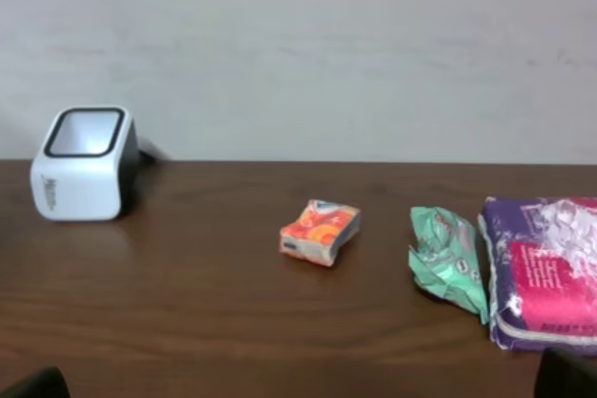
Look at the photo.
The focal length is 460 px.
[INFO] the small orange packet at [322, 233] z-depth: 40 centimetres
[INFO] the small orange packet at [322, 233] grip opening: 5 centimetres
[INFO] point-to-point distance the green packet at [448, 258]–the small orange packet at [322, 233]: 11 centimetres
